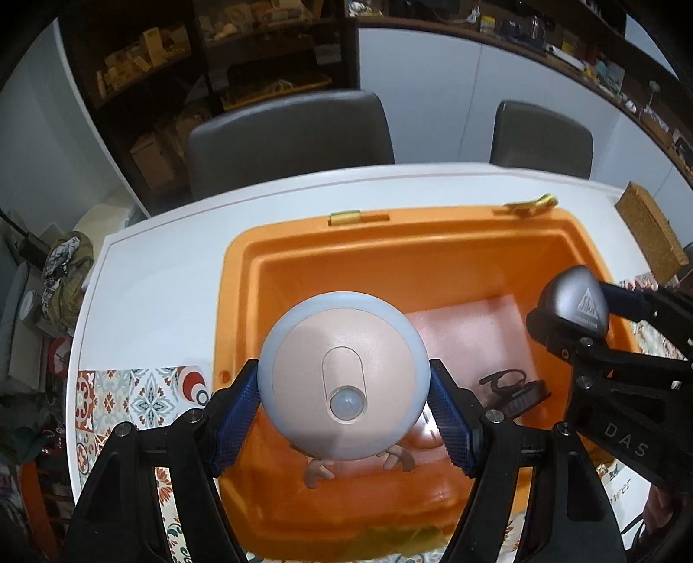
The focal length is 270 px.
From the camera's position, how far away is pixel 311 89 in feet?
2.189

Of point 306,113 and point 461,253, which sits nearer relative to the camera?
point 461,253

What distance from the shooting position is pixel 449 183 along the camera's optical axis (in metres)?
0.399

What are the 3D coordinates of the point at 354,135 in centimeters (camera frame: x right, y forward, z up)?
(2.1, 41.7, 28.6)

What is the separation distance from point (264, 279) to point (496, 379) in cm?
24.2

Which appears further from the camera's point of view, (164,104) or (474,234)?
(164,104)

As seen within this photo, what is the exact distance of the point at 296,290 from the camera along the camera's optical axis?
0.671 ft

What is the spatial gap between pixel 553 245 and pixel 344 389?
229 millimetres

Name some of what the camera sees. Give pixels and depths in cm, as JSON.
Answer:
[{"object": "open orange bin", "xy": [390, 243], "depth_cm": 17.2}]

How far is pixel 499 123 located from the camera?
37.2 cm

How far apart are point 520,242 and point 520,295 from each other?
105 mm

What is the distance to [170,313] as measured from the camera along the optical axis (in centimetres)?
30.4

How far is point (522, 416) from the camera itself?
0.693 ft

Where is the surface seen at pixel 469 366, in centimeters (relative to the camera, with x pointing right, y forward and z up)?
(12.9, 24.5, -7.4)

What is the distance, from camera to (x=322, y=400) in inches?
3.54

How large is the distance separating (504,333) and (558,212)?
0.475 ft

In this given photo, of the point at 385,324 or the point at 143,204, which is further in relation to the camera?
the point at 143,204

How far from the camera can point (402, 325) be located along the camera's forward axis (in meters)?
0.103
